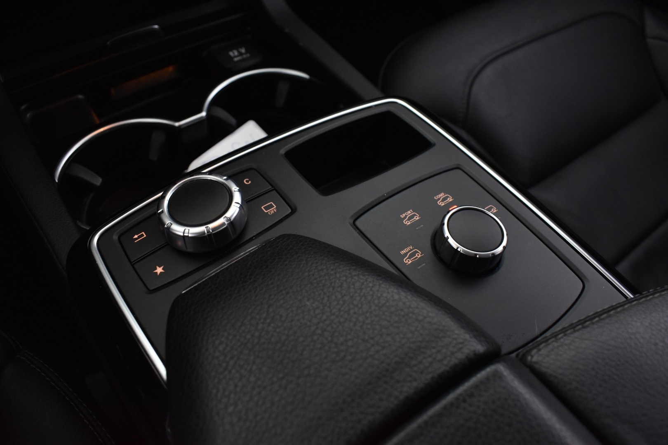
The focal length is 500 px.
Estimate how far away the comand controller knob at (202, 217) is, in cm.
26.1
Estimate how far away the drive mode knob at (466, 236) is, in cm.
26.0
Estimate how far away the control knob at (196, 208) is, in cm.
26.1
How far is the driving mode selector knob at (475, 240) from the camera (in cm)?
26.0
